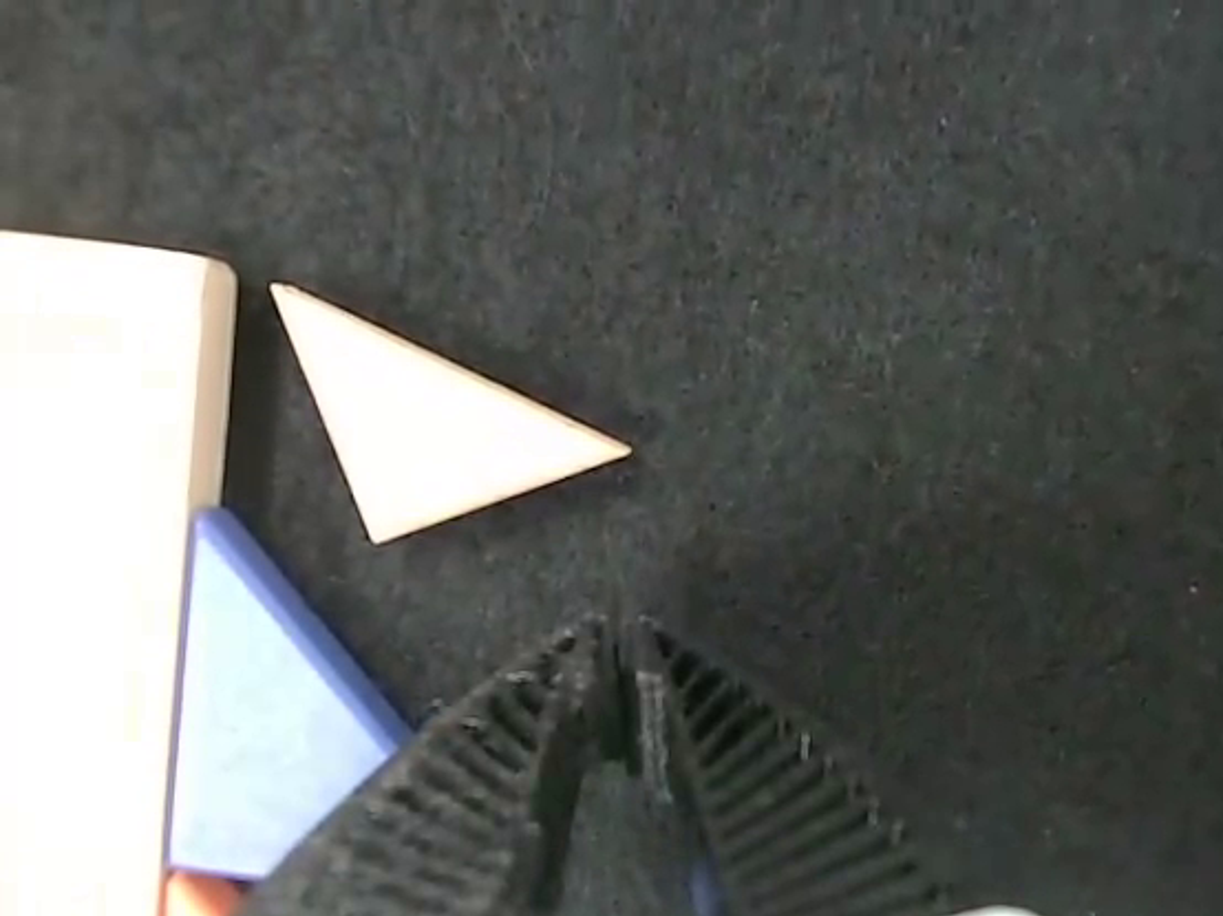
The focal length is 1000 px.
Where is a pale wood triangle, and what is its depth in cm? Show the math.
Position in the image: (433, 420)
Opposite edges: (368, 540), (453, 363)
Size in the image = sqrt((453 - 368)**2 + (540 - 363)**2) = 196 px
True size ~ 2.6 cm
Depth = focal length * true size / size in the image = 1000 * 2.6 / 196 = 13.3 cm
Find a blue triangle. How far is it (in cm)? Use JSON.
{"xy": [263, 709], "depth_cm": 13.2}
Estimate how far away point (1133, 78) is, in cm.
13.2
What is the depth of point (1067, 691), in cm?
13.8
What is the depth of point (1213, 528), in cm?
13.6
